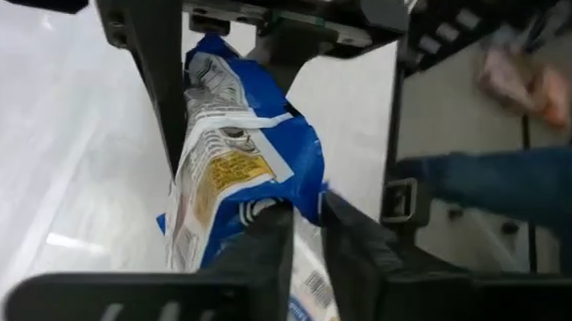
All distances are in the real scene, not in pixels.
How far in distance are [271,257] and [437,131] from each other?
64.84 inches

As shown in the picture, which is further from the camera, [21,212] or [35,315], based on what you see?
[21,212]

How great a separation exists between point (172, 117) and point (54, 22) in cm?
23.4

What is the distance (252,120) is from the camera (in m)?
0.123

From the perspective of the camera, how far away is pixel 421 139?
147.7 cm

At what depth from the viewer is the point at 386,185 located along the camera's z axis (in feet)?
1.229

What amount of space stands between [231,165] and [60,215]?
215mm

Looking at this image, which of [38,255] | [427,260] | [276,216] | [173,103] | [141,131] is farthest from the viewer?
[141,131]

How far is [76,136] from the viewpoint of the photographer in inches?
10.33

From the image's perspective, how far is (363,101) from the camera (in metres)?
0.406

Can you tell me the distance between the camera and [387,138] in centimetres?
40.7

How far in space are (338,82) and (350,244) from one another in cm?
34.6

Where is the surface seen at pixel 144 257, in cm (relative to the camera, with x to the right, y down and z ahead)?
(-11.6, 8.0, 26.2)

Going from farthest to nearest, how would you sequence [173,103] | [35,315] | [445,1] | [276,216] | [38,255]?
[445,1]
[38,255]
[173,103]
[276,216]
[35,315]

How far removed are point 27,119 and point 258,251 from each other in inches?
10.93

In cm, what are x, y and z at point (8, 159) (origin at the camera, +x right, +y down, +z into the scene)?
(-21.2, -0.1, 23.9)

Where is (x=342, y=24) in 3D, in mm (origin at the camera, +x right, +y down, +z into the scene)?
(28, -68, 160)

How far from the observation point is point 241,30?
35.5 cm

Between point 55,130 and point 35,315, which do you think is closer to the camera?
point 35,315

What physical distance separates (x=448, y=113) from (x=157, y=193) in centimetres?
163.4

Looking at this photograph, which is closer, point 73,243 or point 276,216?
point 276,216

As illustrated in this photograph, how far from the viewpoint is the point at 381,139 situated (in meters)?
0.403

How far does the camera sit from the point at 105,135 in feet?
0.892
